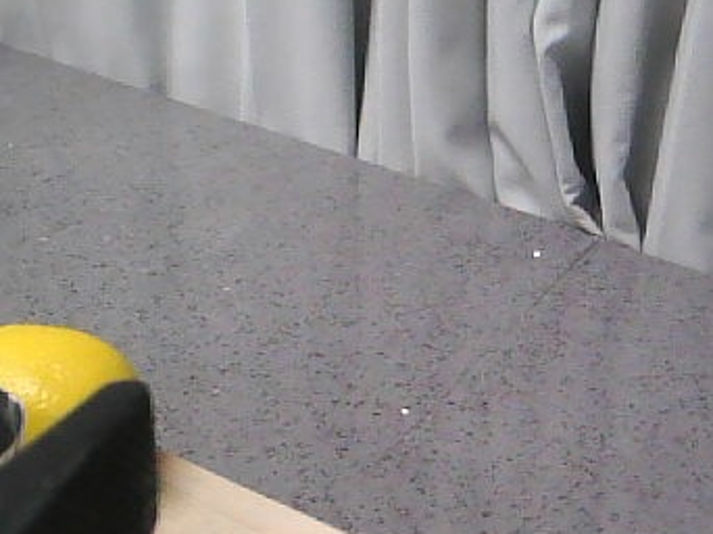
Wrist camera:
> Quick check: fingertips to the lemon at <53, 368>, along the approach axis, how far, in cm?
Still 23.5 cm.
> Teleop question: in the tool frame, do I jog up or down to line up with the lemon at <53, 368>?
Move the gripper down.
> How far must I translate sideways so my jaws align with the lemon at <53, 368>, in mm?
About 154 mm left.
